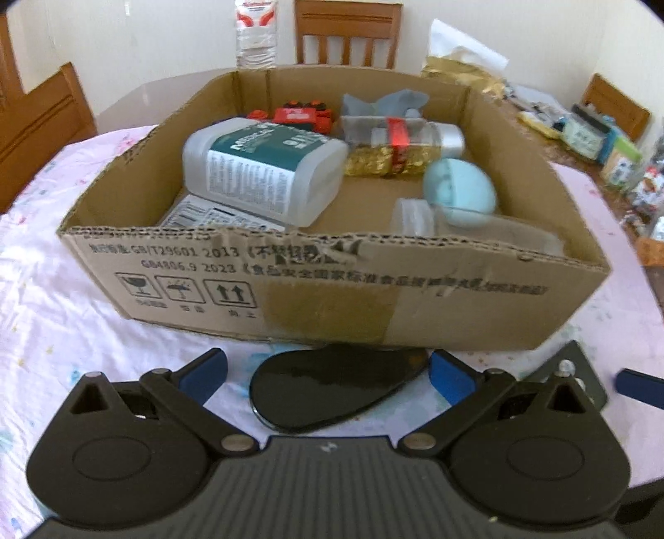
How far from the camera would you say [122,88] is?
101.6 centimetres

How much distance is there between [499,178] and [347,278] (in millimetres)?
179

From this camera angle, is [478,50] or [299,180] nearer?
[299,180]

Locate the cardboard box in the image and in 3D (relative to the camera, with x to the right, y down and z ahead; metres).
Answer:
[332,290], at (0.001, 0.004, 0.112)

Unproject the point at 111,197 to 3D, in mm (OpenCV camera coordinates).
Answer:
(-118, -44, 133)

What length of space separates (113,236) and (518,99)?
2.168 feet

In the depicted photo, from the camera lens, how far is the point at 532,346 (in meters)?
0.14

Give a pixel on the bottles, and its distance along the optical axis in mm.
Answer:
(265, 170), 144 mm

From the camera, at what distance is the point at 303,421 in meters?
0.12

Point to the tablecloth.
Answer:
(62, 332)

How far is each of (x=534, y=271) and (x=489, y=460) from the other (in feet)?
0.24

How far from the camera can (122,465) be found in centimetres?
4.4

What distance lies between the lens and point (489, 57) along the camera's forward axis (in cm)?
30.0

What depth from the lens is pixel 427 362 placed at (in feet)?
0.47

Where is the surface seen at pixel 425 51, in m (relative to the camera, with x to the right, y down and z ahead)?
(0.374, -0.876, 0.911)

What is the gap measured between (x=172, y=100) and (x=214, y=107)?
10.21 inches

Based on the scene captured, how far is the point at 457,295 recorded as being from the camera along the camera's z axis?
108mm

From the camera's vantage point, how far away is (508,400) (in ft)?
0.26

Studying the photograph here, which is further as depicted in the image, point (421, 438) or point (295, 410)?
point (295, 410)

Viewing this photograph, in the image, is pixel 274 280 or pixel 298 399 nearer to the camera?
pixel 274 280
